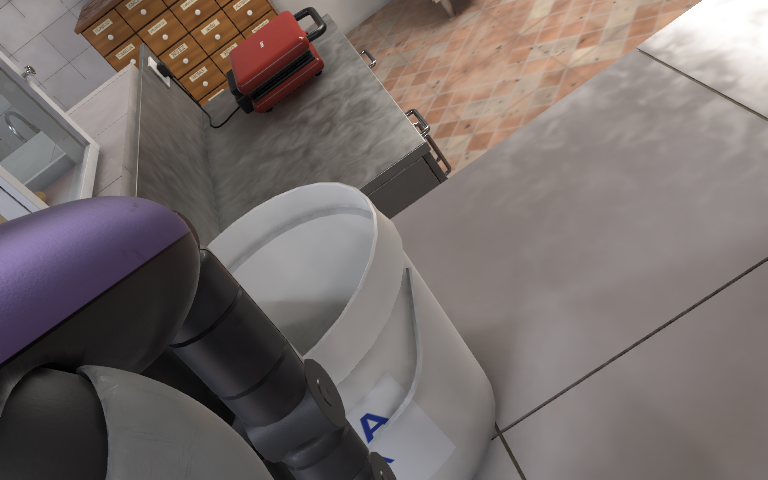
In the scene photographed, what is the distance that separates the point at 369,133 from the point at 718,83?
3.172ft

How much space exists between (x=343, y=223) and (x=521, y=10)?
2964mm

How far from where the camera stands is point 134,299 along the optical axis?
6.28 inches

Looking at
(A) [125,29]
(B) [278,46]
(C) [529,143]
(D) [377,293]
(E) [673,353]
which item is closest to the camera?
(D) [377,293]

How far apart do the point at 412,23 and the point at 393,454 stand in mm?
3571

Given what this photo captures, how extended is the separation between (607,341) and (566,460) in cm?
9.9

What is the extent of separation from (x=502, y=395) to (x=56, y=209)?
447 mm

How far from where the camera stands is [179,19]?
136.87 inches

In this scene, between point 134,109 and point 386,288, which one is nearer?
point 386,288

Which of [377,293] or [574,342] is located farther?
[574,342]

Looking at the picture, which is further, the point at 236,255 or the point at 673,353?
the point at 236,255

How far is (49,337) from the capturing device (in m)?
0.128

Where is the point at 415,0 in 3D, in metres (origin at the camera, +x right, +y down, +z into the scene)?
(0.177, -1.345, 3.976)

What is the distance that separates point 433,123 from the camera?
299.6 cm

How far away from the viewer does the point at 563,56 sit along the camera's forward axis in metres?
2.806

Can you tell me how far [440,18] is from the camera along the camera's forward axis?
11.959ft

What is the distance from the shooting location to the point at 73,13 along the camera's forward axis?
3752 mm

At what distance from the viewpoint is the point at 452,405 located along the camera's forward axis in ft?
1.618

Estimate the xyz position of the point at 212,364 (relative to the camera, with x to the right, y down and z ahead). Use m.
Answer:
(-0.054, 0.039, 0.224)

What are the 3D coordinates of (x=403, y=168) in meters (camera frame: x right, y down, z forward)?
(0.040, -0.145, 1.434)

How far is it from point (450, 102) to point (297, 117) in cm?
134.3

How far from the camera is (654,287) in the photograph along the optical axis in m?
0.551

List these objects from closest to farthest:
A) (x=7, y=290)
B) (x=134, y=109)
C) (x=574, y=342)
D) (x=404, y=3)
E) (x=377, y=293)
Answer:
(x=7, y=290)
(x=377, y=293)
(x=574, y=342)
(x=134, y=109)
(x=404, y=3)
